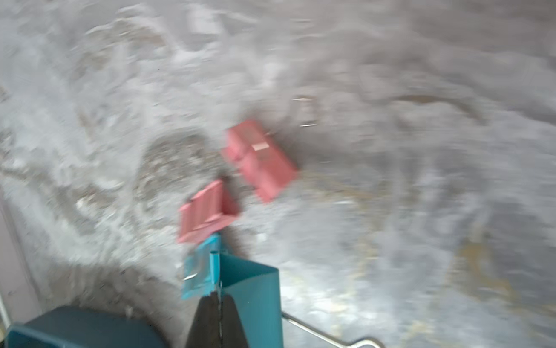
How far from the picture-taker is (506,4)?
15.4 cm

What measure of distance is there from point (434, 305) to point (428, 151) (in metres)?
0.08

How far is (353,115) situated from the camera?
18.6 cm

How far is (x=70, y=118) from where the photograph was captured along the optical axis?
0.978 ft

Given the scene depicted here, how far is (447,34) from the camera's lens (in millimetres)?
164

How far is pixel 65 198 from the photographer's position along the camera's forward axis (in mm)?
325

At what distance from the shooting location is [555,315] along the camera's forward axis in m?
0.17

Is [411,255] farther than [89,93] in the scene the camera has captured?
No

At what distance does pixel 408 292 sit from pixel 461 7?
14.8 cm

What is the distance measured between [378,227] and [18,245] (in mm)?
521

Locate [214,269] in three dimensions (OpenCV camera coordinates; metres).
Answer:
(-0.026, 0.035, 0.115)

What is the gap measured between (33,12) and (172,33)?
246 millimetres

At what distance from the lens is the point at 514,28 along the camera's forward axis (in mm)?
155

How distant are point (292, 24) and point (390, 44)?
0.06 metres

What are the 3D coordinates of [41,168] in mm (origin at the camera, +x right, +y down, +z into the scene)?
(-325, -6, 338)

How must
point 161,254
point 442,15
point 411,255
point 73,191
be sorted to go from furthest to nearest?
1. point 73,191
2. point 161,254
3. point 411,255
4. point 442,15

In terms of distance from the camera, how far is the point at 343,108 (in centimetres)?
18.8

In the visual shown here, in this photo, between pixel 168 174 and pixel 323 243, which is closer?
pixel 323 243

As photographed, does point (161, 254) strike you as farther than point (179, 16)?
Yes

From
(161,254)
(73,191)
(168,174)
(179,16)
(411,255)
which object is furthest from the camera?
(73,191)

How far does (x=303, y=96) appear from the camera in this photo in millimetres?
195

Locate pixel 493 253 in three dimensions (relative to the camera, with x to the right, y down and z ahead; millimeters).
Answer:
(106, 37, 176)

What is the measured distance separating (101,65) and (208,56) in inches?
5.52
